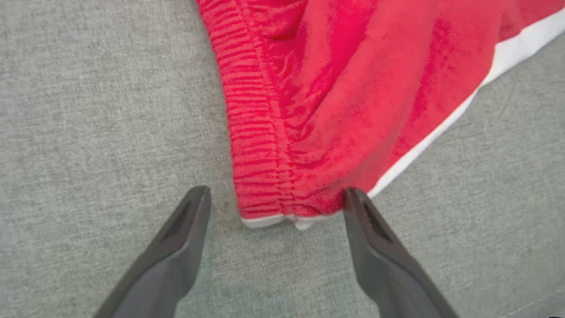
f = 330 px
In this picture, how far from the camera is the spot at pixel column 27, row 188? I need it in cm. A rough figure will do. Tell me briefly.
Approximately 10 cm.

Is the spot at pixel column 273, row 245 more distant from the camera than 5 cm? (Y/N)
Y

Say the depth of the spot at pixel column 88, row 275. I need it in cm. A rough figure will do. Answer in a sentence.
I'd say 10 cm.

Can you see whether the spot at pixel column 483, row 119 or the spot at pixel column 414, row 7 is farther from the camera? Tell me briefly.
The spot at pixel column 483, row 119, by depth.

